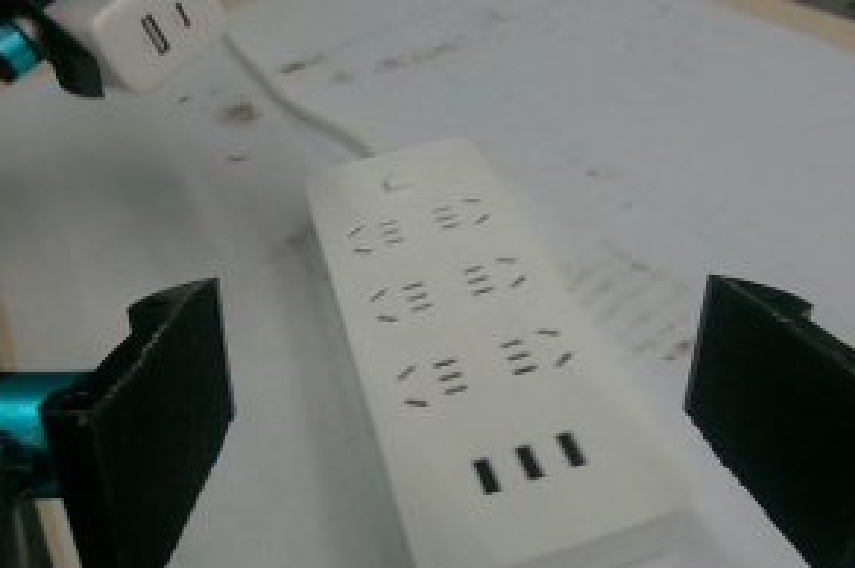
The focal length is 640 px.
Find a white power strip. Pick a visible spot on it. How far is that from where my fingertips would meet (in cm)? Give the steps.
Where the fingertips would meet: at (459, 387), depth ~ 11.2 cm
White power strip: at (528, 461), depth ~ 19.7 cm
Forward = object depth - fingertip depth = 19.7 - 11.2 = 8.5 cm
Right of the fingertips ~ 2.8 cm
Down from the fingertips ~ 2.8 cm
Total distance = sqrt(forward**2 + right**2 + down**2) = sqrt(8.5**2 + 2.8**2 + 2.8**2) = 9.4 cm
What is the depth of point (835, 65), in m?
0.381
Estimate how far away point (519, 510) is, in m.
0.186
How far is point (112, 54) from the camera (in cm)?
20.4
